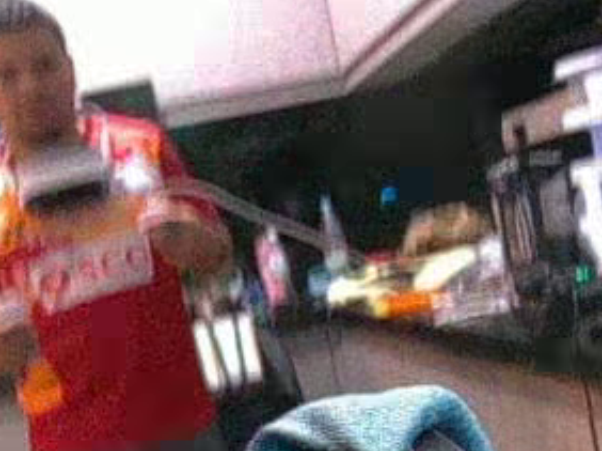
Can you tell how far point 588,394 is from the camera?
=> ~1.06 m
Checking: how far is point 7,99 from my camera right now?
=> ~1.31 m
How much distance separates the camera from point 5,178?
=> ~1.33 m
What's the z-distance of point 73,334 from the camera?
=> ~1.28 m
distance from camera to point 118,283?
=> ~1.30 m
Need depth of point 56,383 from the camera.
=> ~1.28 m
